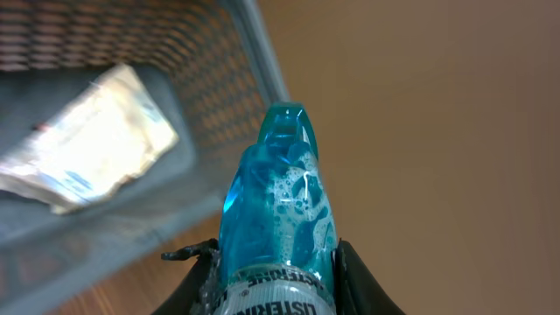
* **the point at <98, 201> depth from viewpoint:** 17.1 inches
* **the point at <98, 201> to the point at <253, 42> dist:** 13.5 inches
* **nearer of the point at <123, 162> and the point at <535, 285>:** the point at <123, 162>
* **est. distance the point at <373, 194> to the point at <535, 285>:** 13.3 inches
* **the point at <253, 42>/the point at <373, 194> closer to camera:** the point at <253, 42>
